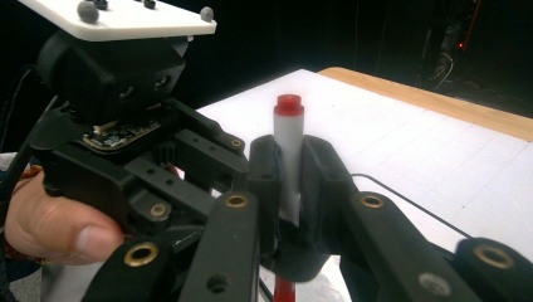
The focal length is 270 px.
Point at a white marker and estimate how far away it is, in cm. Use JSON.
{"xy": [289, 108], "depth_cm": 9.5}
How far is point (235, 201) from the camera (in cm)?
7.5
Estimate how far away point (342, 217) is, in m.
0.08
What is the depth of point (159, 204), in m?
0.11
